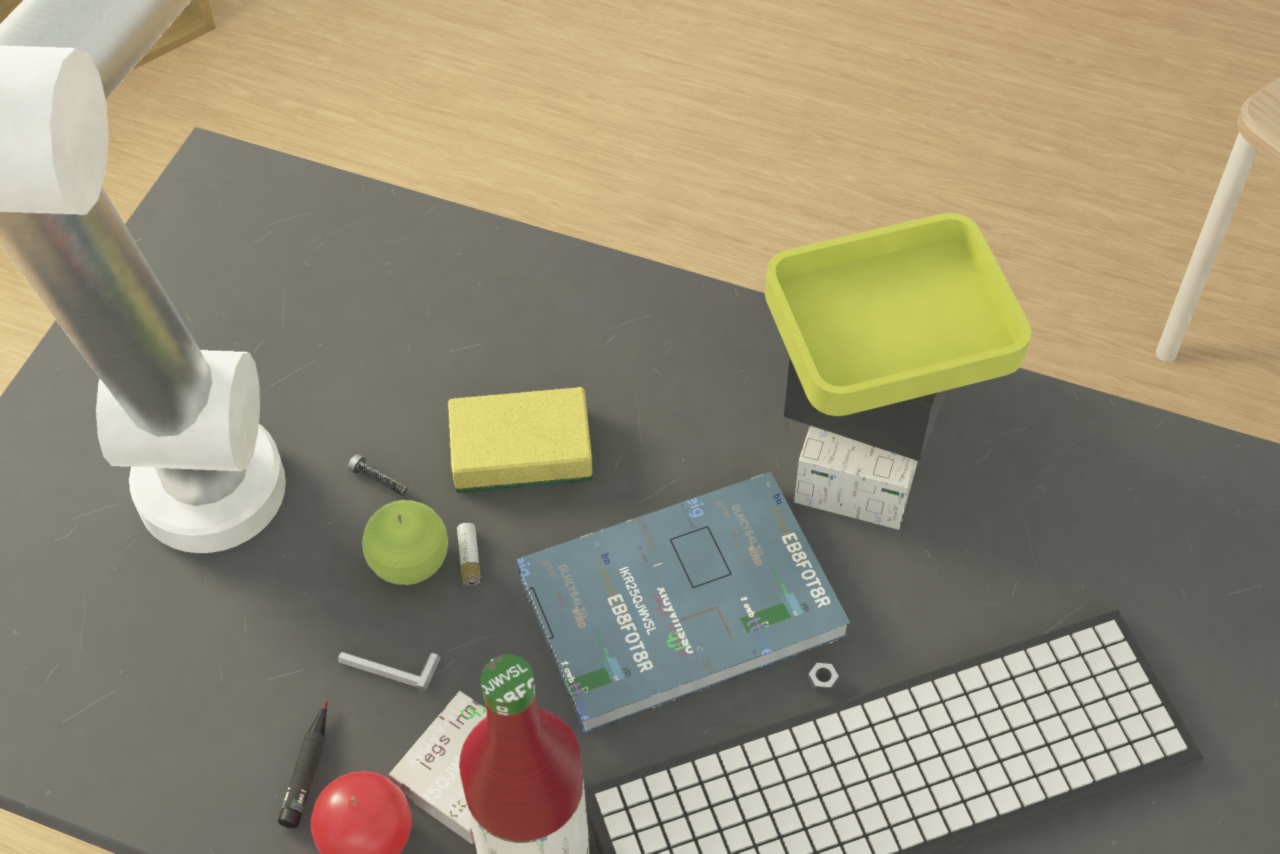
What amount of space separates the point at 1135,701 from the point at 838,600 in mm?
230

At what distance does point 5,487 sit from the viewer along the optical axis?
1448 mm

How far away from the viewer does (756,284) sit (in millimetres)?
2525

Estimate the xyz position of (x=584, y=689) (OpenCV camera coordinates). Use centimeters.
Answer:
(-4.1, 19.4, 131.7)

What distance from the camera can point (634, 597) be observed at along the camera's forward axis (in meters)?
1.360

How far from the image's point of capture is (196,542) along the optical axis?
1.394 m

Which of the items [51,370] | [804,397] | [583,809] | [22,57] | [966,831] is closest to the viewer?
[22,57]

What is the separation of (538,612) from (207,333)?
412mm

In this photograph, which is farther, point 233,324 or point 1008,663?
point 233,324

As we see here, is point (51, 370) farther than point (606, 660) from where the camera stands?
Yes

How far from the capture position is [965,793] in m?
1.273

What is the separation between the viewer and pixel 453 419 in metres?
1.442

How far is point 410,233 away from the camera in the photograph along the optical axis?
1.598 metres

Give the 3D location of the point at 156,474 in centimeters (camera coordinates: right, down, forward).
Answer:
(-38.3, 3.8, 141.2)

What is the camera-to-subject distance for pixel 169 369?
48.24 inches

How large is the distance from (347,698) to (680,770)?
25.8 centimetres

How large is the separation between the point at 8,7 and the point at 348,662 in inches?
70.27
